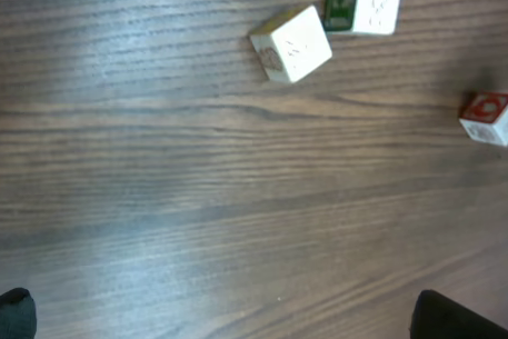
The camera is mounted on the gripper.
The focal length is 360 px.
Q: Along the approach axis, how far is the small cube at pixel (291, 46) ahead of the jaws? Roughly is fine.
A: Approx. 0.14 meters
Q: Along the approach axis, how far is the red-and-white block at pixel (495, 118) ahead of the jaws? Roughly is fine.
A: Approx. 0.20 meters
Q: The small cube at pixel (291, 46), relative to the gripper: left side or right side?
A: Right
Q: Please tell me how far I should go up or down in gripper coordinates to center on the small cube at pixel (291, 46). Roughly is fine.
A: Up 0.05 meters
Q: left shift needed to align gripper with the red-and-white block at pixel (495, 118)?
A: No
